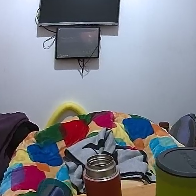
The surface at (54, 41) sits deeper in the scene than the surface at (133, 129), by 807 mm.
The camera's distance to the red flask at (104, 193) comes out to 290 mm.
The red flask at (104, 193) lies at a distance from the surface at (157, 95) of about 1879 mm.
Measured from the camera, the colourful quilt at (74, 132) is 963 mm away.
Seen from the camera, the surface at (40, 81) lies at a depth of 1916 mm.
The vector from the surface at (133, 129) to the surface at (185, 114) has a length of 1333 mm.
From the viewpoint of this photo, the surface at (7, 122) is 974 mm away.
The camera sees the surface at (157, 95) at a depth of 2060 mm.
